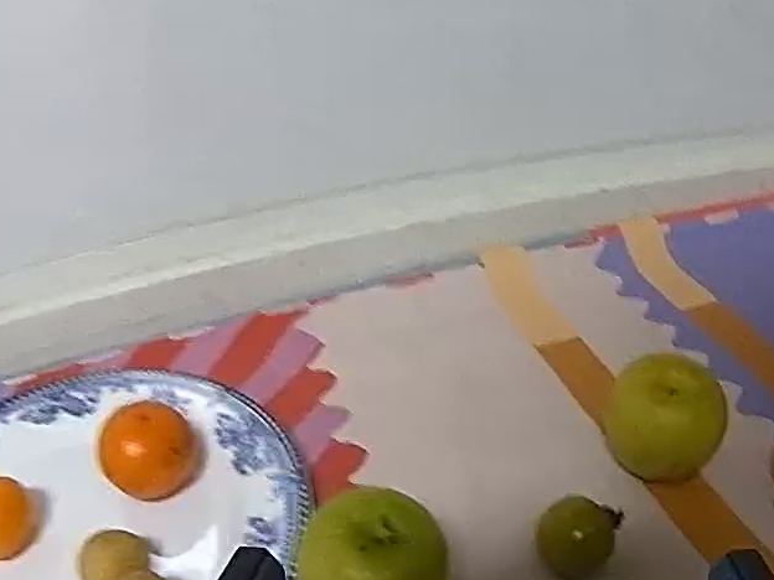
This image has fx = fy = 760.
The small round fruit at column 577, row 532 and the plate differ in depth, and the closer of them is the small round fruit.
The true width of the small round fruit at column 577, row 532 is 3 centimeters.
